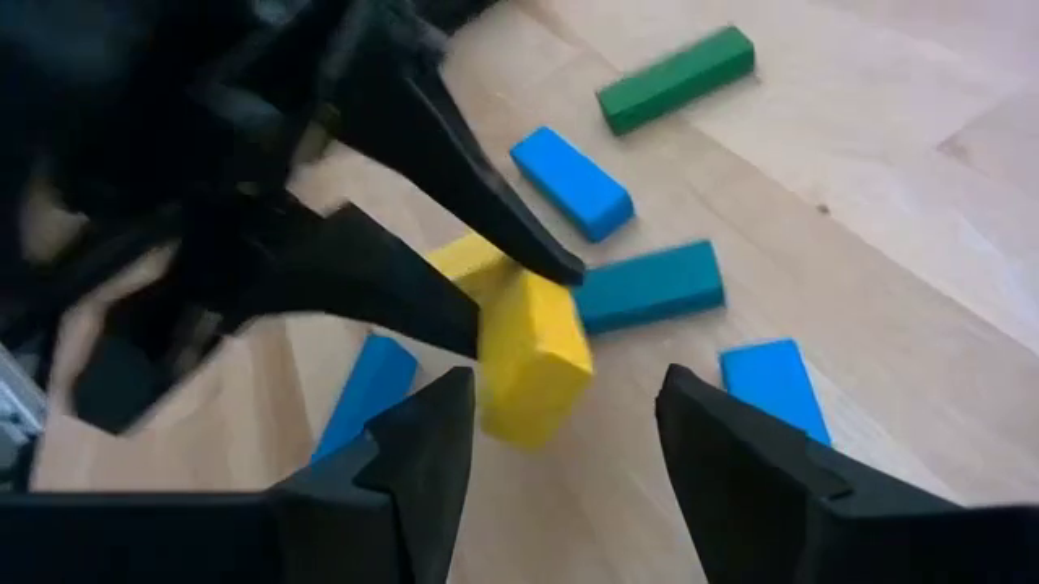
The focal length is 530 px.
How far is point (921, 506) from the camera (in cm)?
5.4
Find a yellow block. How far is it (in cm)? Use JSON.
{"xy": [536, 356], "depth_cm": 11.0}
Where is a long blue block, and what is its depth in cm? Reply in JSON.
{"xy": [572, 180], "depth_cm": 24.8}
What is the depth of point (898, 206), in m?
0.195
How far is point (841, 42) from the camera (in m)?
0.247
